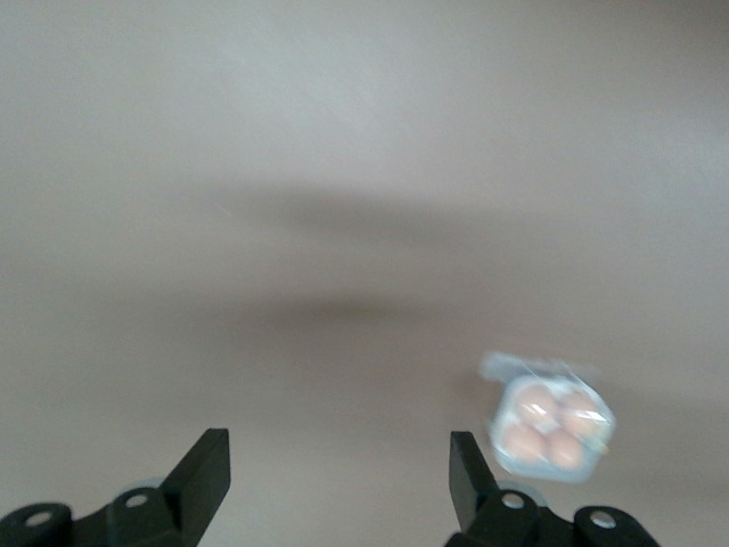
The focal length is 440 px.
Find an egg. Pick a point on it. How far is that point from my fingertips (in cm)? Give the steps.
Where the fingertips would meet: at (340, 445), depth ≈ 16.4 cm
Egg: at (522, 441), depth ≈ 46.0 cm
Ahead = object depth - fingertip depth = 46.0 - 16.4 = 29.6 cm
Right of the fingertips ≈ 17.2 cm
Down from the fingertips ≈ 10.9 cm
Straight-line distance = √(ahead² + right² + down²) = √(29.6² + 17.2² + 10.9²) = 35.9 cm
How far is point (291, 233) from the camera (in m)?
0.42
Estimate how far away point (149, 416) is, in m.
0.47
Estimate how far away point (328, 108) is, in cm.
39.0
